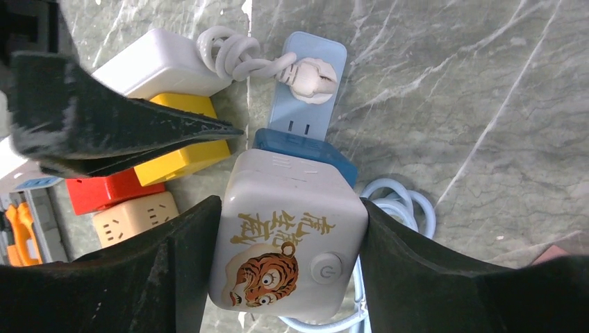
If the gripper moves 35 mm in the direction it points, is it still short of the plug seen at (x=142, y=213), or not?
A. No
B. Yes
B
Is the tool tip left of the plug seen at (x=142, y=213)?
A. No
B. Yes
A
